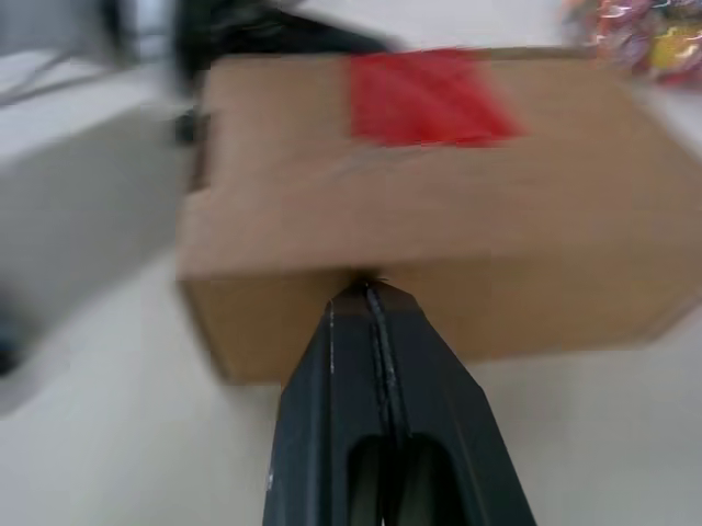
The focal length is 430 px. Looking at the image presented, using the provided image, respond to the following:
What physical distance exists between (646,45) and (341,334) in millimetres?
301

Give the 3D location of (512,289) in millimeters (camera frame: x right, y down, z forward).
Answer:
(39, 6, 100)

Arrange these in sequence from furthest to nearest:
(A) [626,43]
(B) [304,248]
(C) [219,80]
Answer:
1. (A) [626,43]
2. (C) [219,80]
3. (B) [304,248]

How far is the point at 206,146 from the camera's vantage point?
0.110m

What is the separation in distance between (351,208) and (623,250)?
0.194ft

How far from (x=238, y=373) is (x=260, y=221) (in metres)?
0.050

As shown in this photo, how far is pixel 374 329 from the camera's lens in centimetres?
7.1

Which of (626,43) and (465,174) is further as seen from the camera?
(626,43)

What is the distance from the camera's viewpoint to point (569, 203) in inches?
3.88

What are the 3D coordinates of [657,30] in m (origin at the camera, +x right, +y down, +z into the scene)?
(0.184, -0.138, 0.253)

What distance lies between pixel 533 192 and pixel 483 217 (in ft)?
0.052

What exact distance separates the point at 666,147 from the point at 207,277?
0.120m

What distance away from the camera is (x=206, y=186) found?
0.330 ft

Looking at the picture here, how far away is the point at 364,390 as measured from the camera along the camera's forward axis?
0.061 meters

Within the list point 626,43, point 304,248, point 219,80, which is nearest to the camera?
point 304,248

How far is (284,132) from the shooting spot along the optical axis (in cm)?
11.3

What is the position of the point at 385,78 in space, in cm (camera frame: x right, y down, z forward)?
(1.2, -5.5, 12.8)

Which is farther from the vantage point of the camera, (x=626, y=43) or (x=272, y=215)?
(x=626, y=43)

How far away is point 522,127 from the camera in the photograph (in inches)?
4.59

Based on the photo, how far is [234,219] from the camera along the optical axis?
94 millimetres

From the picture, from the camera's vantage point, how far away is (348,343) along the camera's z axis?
2.68 inches

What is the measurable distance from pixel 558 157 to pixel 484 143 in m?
0.019
